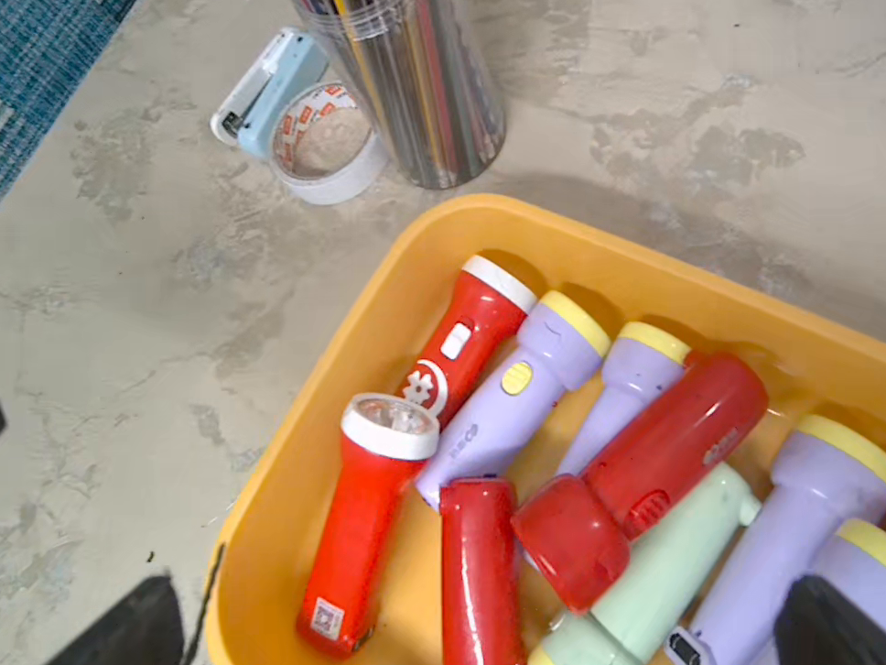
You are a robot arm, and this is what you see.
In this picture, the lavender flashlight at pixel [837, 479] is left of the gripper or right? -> To grasp the lavender flashlight at pixel [837, 479], the jaws have to slide right.
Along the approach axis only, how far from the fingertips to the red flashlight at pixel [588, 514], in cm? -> The along-axis distance from the fingertips to the red flashlight at pixel [588, 514] works out to 12.2cm.
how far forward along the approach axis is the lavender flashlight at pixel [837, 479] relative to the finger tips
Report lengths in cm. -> Ignoring sideways offset, the lavender flashlight at pixel [837, 479] is ahead of the fingertips along the tool axis by 14.0cm.
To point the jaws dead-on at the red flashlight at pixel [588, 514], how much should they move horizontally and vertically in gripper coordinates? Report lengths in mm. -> To line the gripper up with the red flashlight at pixel [588, 514] in its own frame, it should move 41mm right and 108mm down.
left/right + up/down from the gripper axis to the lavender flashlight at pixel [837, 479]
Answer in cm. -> The in-plane displacement from the gripper axis to the lavender flashlight at pixel [837, 479] amounts to 15.2cm right and 10.6cm down.
